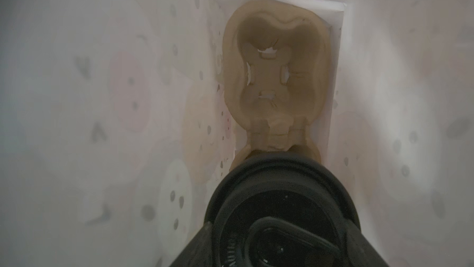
**Question:** Is the gripper's aim off the pulp carrier at (274,62) by no more than 3.3 centimeters? Return JSON.
**Answer:** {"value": false}

**Question:** Robot self-check: advance 28 centimeters in gripper direction; still short of the pulp carrier at (274,62)? Return JSON.
**Answer:** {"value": false}

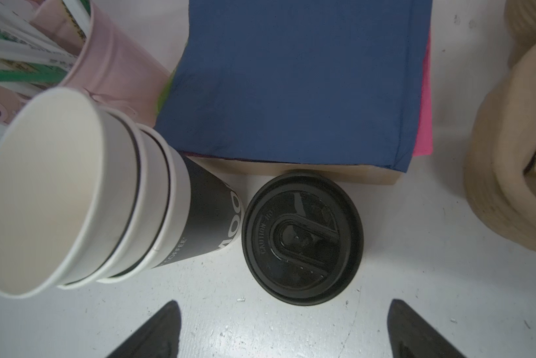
**Question:** Is the gripper's aim off the navy-blue napkin at (299,68) by no more than 4.8 centimeters? Return JSON.
**Answer:** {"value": false}

**Question:** Robot self-check: advance 8 centimeters in gripper direction; still short of the navy-blue napkin at (299,68)? Return JSON.
**Answer:** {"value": true}

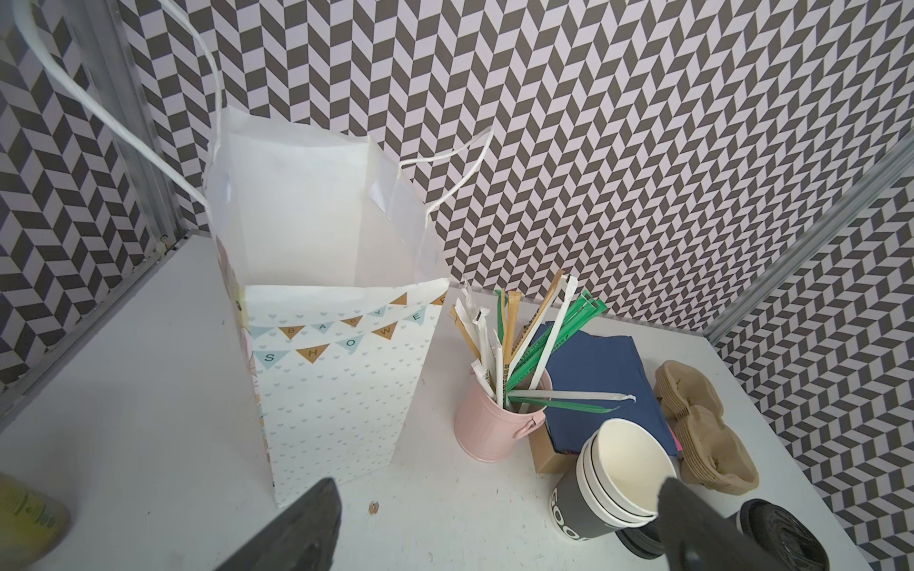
**Question:** Robot self-check: advance 4 centimeters in gripper direction; still short of the bag at (322,297)? Return JSON.
**Answer:** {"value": true}

